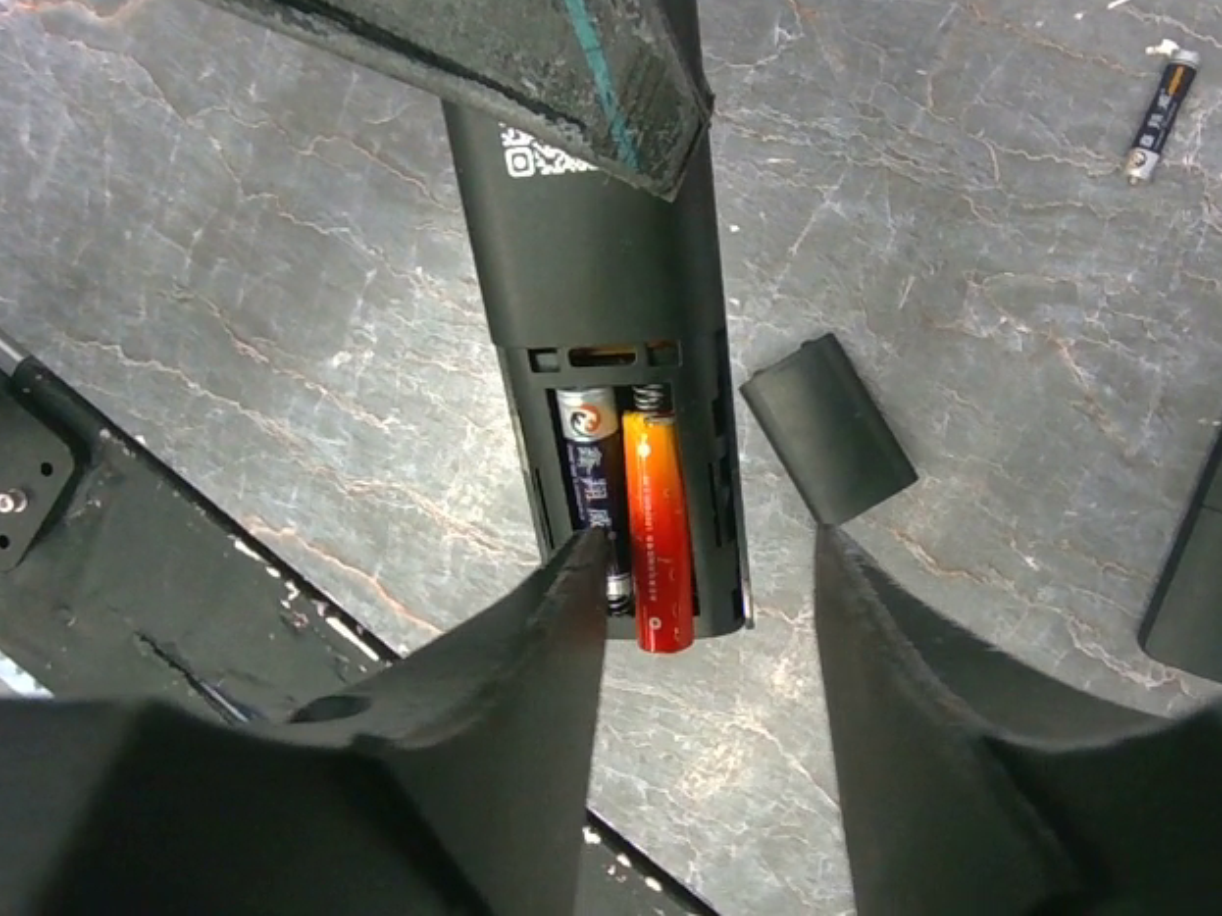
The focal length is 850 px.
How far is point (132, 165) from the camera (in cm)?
34.1
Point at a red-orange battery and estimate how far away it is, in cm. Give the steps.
Pixel: (661, 542)
Edge pixels: (649, 386), (668, 652)
Size in pixels = √((668 - 649)² + (652 - 386)²) = 267 px
Physical size ≈ 4.8 cm
Distance from the camera = focal length × physical size / size in pixels = 850 × 4.8 / 267 = 15.3 cm
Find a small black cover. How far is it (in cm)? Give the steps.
Pixel: (811, 405)
Edge pixels: (785, 359), (872, 506)
Size in pixels = √((872 - 785)² + (506 - 359)²) = 171 px
Physical size ≈ 6.1 cm
Distance from the camera = focal length × physical size / size in pixels = 850 × 6.1 / 171 = 30.3 cm
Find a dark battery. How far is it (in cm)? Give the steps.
Pixel: (1181, 71)
Edge pixels: (1132, 183), (1188, 51)
Size in pixels = √((1188 - 1132)² + (183 - 51)²) = 143 px
Physical size ≈ 4.7 cm
Distance from the camera = focal length × physical size / size in pixels = 850 × 4.7 / 143 = 27.9 cm
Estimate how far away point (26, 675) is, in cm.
37.2
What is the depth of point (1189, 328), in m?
0.288
